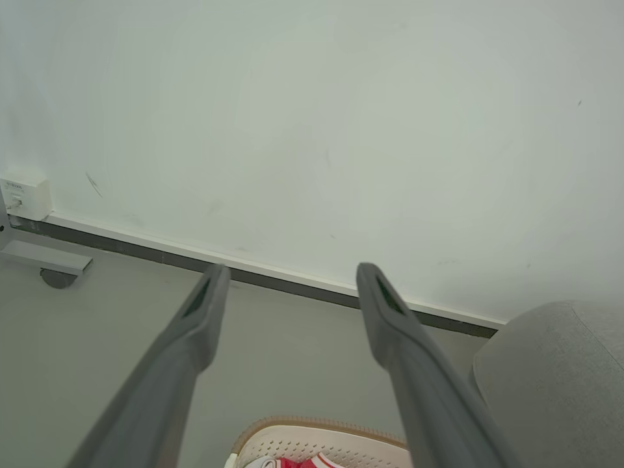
**Please determine whether the spot at pixel (x=418, y=120) is closer to the camera than the spot at pixel (x=405, y=286). Answer in JSON.**
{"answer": true}

**Check if the spot at pixel (x=80, y=304) is closer to camera than the spot at pixel (x=524, y=193). Answer in JSON.**
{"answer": true}

**the depth at the spot at pixel (x=277, y=253), in inches? A rough figure will do. Answer in JSON.**
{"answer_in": 30}

**If you measured straight from the spot at pixel (x=405, y=286) to the spot at pixel (x=48, y=88) with a ruler, what would you get, in inches? A rough figure will do. Answer in JSON.**
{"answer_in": 35}

**For this image, determine the depth of the spot at pixel (x=48, y=88). I need it in inches. A rough figure will do. Answer in JSON.**
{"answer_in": 22}

